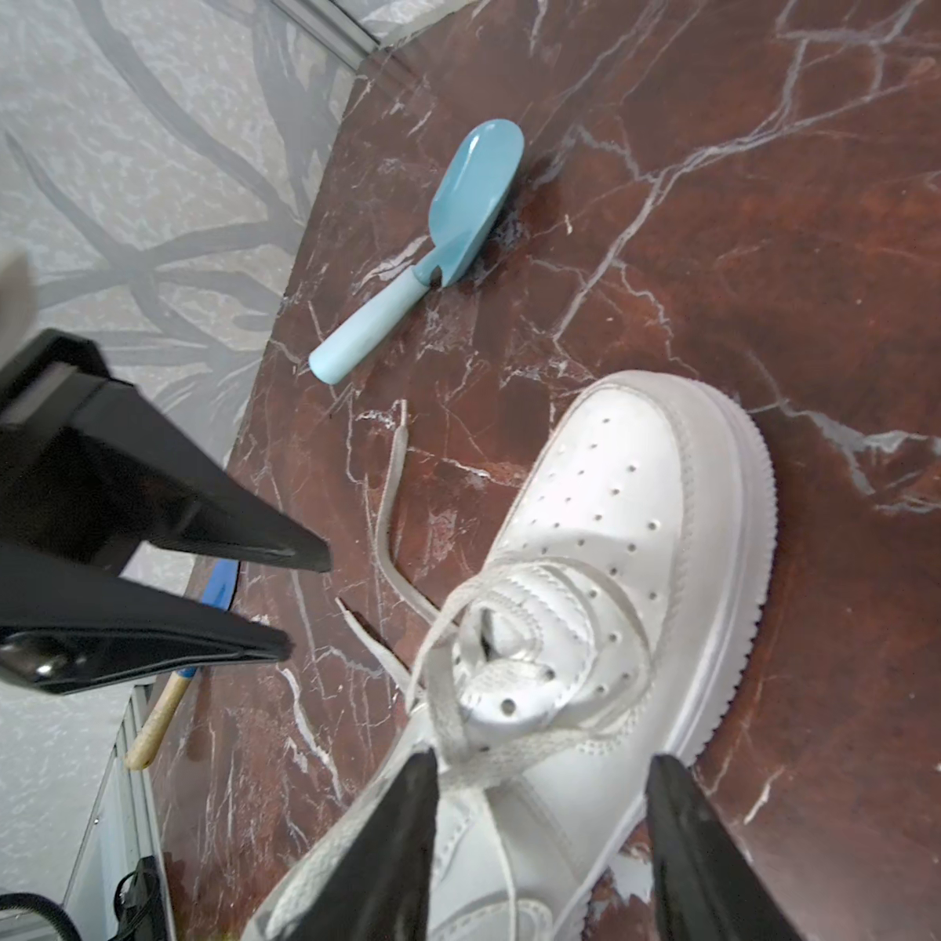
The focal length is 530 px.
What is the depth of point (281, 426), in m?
0.479
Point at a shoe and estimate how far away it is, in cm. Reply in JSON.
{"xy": [582, 658], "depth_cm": 13.0}
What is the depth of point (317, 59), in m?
0.561
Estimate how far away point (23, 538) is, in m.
0.149
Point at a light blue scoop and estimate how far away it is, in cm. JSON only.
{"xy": [477, 178], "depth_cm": 30.4}
